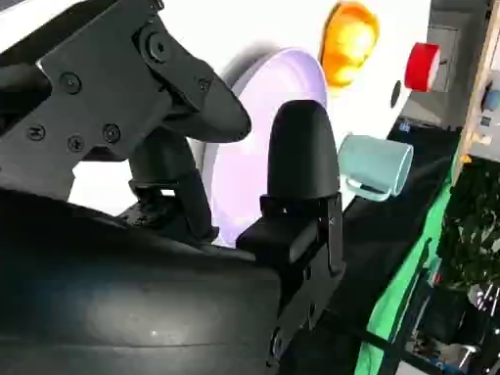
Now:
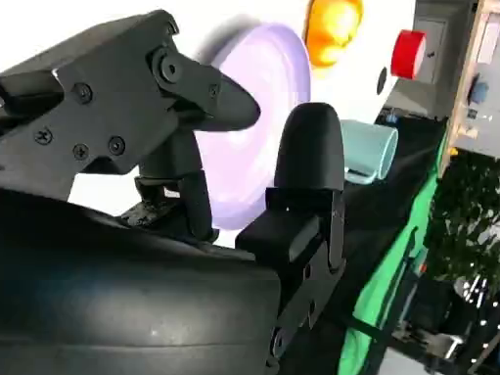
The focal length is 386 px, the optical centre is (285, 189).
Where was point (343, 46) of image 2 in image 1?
[359, 66]
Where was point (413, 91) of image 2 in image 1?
[426, 100]
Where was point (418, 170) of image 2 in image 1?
[432, 180]
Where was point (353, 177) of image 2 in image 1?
[367, 193]
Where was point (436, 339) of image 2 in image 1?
[450, 348]
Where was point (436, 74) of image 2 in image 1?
[449, 82]
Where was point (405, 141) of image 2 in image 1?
[419, 152]
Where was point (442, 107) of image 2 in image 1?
[456, 115]
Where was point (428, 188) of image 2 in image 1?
[441, 199]
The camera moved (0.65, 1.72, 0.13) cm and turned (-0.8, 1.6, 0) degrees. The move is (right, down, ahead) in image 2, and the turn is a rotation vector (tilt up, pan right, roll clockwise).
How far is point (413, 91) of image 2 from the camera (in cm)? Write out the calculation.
Same point in image 1: (426, 100)
Lens distortion: small
Corrected for the turn = (426, 100) rotated by (0.8, -1.6, 0) degrees = (414, 95)
Disparity in y = 95 − 91 = 4 px, too small to triangulate
Depth ≈ 233.6 cm
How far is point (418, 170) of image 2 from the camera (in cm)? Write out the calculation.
Same point in image 1: (432, 180)
Lens distortion: small
Corrected for the turn = (432, 180) rotated by (0.8, -1.6, 0) degrees = (420, 175)
Disparity in y = 175 − 170 = 5 px, too small to triangulate
Depth ≈ 113.1 cm
